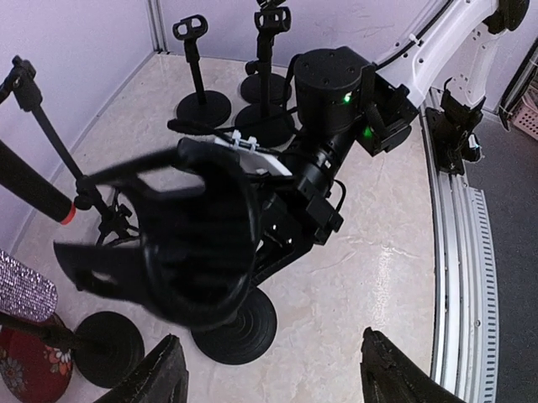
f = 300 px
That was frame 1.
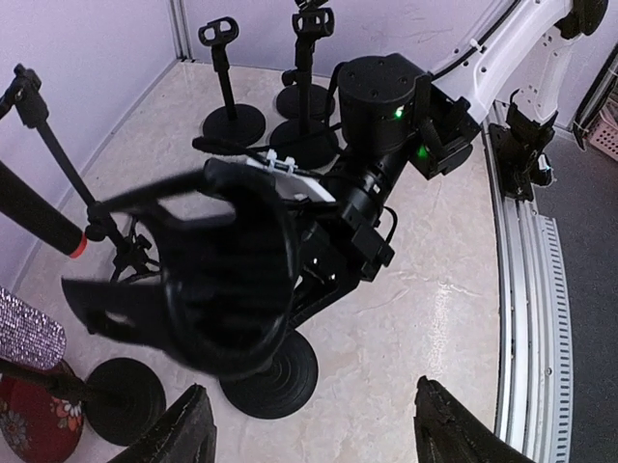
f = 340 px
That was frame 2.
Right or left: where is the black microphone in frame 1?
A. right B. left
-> B.
